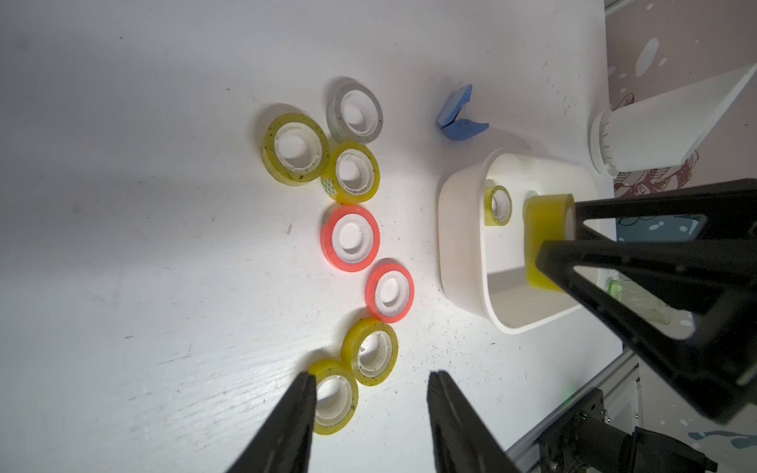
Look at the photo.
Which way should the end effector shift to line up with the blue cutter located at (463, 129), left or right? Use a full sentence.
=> The lateral correction needed for the blue cutter located at (463, 129) is to the right.
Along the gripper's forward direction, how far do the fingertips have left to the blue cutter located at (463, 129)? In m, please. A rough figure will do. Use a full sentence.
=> The gripper's remaining advance to be level with the blue cutter located at (463, 129) is 0.24m.
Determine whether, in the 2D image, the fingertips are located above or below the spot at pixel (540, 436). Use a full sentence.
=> The fingertips appear above the spot at pixel (540, 436) in the 2D image.
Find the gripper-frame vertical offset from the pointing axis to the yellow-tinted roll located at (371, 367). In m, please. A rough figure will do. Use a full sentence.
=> The up/down move of the end effector in its own frame that lines it up with the yellow-tinted roll located at (371, 367) is 0.11m down.
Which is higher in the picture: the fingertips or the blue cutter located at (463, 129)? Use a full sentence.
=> In the picture, the blue cutter located at (463, 129) appears higher than the fingertips.
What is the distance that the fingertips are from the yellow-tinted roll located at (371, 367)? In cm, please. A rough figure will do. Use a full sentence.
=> The yellow-tinted roll located at (371, 367) lies roughly 15cm from the fingertips.
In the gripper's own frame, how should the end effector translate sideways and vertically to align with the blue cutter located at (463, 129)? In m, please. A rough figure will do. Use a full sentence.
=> In the end effector's frame, pointing the fingers straight at the blue cutter located at (463, 129) calls for a shift of 0.10m right and 0.05m up.
